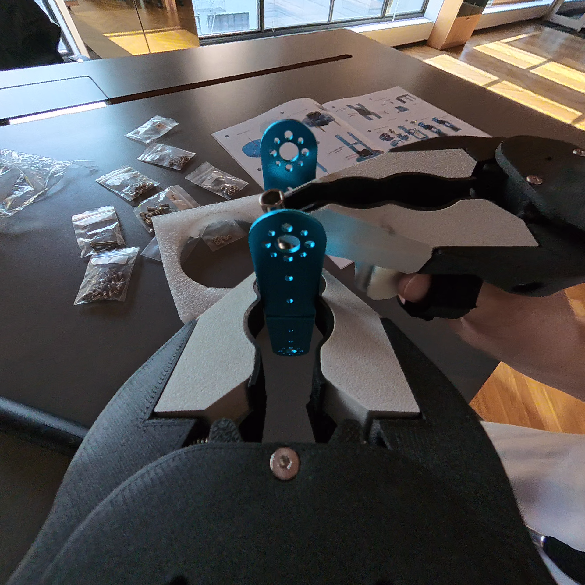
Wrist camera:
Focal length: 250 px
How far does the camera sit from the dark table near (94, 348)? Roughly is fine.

Approximately 19 centimetres.

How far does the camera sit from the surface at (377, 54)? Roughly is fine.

Approximately 60 centimetres.

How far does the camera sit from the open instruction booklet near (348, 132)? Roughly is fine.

Approximately 36 centimetres.

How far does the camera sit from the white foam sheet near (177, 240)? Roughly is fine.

Approximately 23 centimetres.

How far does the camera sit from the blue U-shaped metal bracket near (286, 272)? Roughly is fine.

Approximately 9 centimetres.

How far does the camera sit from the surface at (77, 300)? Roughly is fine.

Approximately 20 centimetres.

